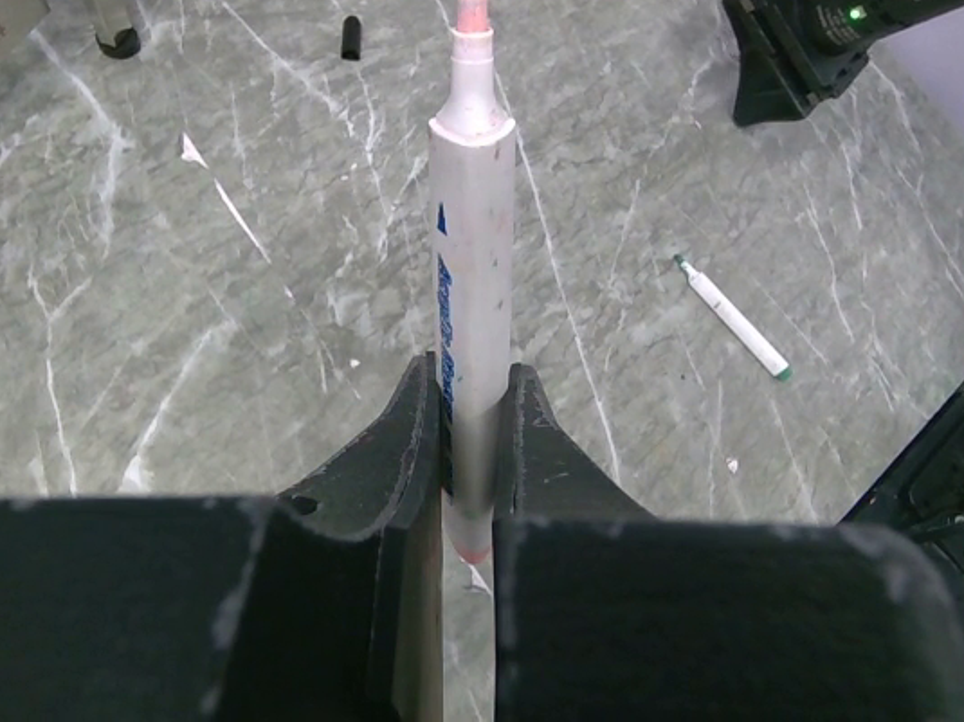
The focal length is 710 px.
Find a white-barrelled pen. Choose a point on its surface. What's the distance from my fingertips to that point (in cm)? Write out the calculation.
Where the fingertips would meet: at (484, 378), depth ≈ 14.9 cm
White-barrelled pen: at (741, 326), depth ≈ 48.0 cm
Ahead = object depth - fingertip depth = 48.0 - 14.9 = 33.1 cm
Right of the fingertips ≈ 16.2 cm
Down from the fingertips ≈ 0.4 cm
Straight-line distance = √(ahead² + right² + down²) = √(33.1² + 16.2² + 0.4²) = 36.9 cm
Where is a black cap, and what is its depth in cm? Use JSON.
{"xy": [354, 29], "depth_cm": 48.2}
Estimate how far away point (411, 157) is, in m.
0.462
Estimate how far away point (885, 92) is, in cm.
64.2
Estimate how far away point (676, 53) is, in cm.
57.6
